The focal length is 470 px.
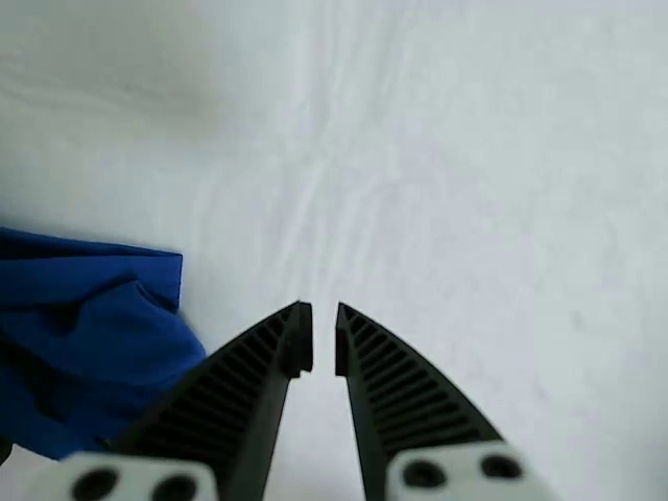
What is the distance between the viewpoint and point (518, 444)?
0.738ft

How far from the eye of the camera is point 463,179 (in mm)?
175

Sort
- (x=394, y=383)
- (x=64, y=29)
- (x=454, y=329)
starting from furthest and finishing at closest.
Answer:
1. (x=454, y=329)
2. (x=64, y=29)
3. (x=394, y=383)

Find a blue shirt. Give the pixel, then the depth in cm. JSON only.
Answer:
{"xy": [85, 346], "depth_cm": 16.9}

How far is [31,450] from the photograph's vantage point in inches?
7.85

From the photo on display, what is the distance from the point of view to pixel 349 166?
0.567 ft

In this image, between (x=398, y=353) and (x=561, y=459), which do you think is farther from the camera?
(x=561, y=459)

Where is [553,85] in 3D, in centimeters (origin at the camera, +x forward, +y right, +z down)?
(16.2, 7.5, -5.6)

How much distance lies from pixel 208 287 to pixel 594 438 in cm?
19.2

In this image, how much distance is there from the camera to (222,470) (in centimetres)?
7.8

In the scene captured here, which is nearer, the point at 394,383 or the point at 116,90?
the point at 394,383

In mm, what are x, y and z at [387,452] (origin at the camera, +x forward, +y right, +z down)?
(81, 9, 35)

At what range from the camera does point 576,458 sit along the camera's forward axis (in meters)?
0.229

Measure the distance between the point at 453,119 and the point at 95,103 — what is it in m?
0.125

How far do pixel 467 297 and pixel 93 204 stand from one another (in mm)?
151

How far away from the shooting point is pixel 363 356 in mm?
110

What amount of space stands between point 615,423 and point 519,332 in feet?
0.238

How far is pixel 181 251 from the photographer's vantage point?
18.5 centimetres
